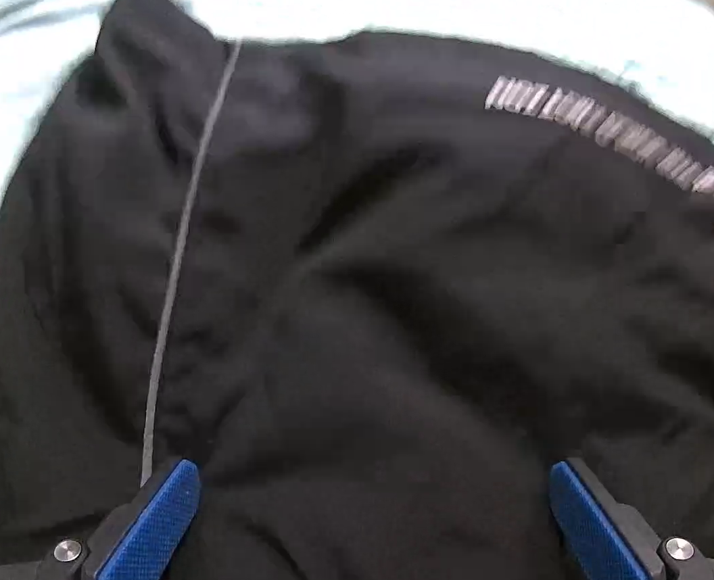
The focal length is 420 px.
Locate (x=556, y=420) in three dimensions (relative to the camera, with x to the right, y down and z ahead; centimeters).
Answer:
(6.7, 4.3, 12.3)

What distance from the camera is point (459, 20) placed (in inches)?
12.29

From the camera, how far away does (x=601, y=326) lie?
13.1 cm

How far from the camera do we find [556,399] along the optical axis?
124mm

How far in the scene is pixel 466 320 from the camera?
0.131 metres

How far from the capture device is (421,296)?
0.444 feet

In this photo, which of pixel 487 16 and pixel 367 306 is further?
pixel 487 16

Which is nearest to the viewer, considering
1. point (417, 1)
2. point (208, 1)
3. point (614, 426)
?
point (614, 426)

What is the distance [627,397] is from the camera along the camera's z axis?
0.407 ft

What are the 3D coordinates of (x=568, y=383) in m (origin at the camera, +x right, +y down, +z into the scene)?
(0.071, 0.030, 0.125)

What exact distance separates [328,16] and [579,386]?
292mm

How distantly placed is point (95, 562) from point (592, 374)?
0.500ft

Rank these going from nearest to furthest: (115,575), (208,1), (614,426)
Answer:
1. (115,575)
2. (614,426)
3. (208,1)

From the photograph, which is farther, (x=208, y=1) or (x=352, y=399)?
(x=208, y=1)

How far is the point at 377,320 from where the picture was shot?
5.33 inches

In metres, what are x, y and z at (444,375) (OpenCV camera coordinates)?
(0.028, 0.027, 0.130)

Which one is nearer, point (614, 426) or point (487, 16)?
point (614, 426)

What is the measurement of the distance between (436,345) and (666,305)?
0.099 m

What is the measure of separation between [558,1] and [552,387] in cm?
46.3

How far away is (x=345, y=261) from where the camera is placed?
142 mm

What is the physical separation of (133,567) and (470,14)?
0.434m

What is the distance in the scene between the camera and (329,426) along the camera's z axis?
0.403 feet

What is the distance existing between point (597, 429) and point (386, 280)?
91mm
